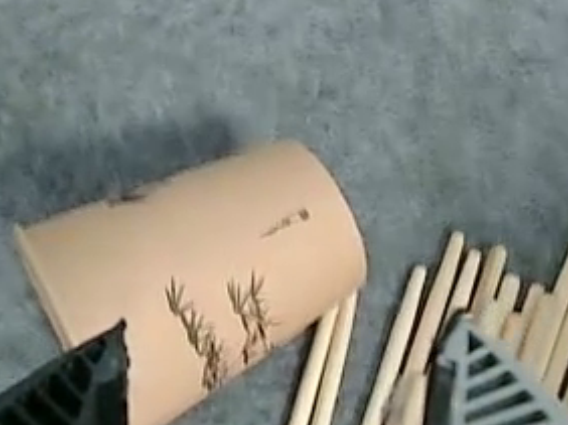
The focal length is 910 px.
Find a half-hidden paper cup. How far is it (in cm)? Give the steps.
Location: (218, 258)
Edge pixels: (62, 345), (326, 170)
Size in the image = √((326 − 62)² + (345 − 170)²) = 317 px
True size ≈ 8.9 cm
Depth = focal length × true size ÷ size in the image = 910 × 8.9 ÷ 317 = 25.5 cm
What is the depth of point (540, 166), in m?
0.308
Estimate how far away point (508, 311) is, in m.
0.288
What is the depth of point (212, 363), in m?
0.247
